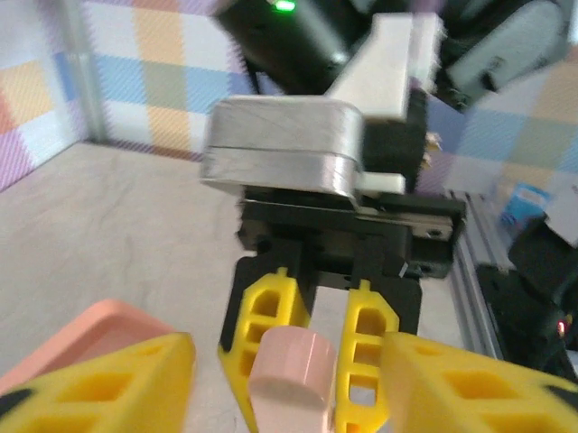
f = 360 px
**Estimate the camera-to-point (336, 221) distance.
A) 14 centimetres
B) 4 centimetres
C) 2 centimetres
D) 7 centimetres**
A

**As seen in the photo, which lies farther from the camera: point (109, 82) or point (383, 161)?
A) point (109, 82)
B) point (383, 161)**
A

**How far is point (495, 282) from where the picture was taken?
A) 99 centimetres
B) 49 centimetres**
B

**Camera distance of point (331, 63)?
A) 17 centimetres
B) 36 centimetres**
A

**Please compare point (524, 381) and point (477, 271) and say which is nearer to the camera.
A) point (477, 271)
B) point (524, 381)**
B

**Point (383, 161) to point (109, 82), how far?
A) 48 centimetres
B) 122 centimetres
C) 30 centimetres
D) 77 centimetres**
D

